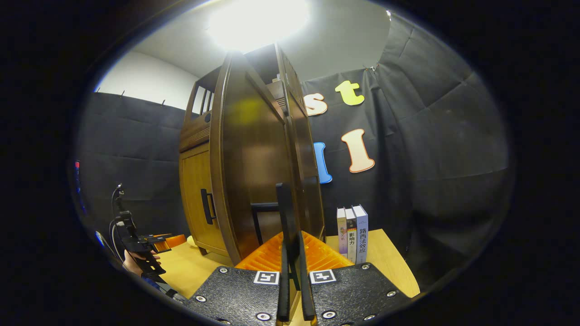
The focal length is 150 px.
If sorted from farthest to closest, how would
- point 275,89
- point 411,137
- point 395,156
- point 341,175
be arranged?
1. point 341,175
2. point 395,156
3. point 411,137
4. point 275,89

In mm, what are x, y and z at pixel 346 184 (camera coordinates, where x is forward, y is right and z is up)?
(889, 357, -135)

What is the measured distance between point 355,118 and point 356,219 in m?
0.816

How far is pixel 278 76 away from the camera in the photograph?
27.19 inches

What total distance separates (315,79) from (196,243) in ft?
5.446

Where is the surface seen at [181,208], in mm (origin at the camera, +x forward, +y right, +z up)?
(1037, -1048, -447)

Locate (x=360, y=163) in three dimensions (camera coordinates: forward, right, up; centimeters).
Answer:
(85.3, 43.7, 2.1)

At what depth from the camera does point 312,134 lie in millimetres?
1054

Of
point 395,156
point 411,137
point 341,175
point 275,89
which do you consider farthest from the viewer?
point 341,175

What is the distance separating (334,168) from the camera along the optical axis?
94.3cm

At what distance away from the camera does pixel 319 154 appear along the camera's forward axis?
3.218 ft

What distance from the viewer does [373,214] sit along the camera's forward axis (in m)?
0.774

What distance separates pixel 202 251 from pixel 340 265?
2.513ft

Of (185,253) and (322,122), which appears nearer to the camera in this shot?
(185,253)

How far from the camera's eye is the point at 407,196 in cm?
63.6

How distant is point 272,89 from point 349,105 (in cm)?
77.4

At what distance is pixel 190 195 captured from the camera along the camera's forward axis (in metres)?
0.501

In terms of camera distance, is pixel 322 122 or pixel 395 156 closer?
pixel 395 156

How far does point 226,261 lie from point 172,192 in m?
0.996

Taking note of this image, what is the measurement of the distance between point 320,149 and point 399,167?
0.553m

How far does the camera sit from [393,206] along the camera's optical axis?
71.5cm

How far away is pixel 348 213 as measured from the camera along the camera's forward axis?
18.81 inches

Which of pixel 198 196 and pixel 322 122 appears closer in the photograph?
pixel 198 196
